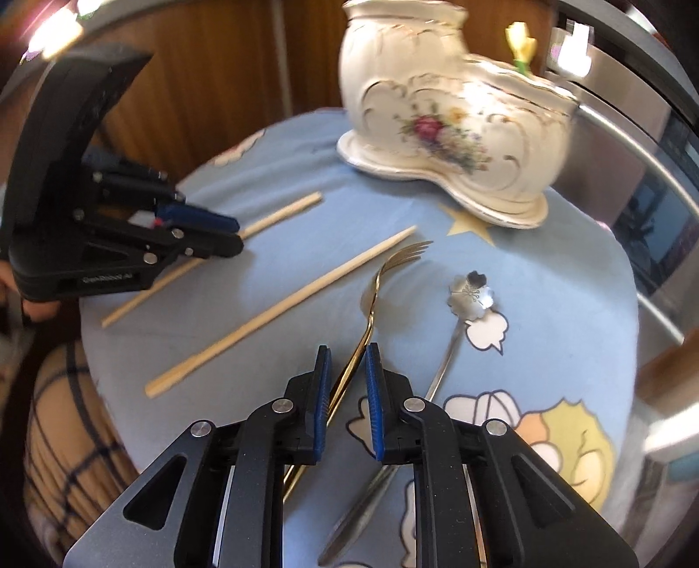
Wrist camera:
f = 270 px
### Determine whether pixel (407, 236) is positioned farther from the camera than pixel (455, 451).
Yes.

### Determine whether pixel (154, 143) is positioned farther from the camera than pixel (232, 182).
Yes.

### Determine whether pixel (419, 337) is positioned farther from the camera than pixel (486, 445).
Yes.

### How much distance separates the camera from pixel (356, 131)? A rough figure will do.
Close to 187 mm.

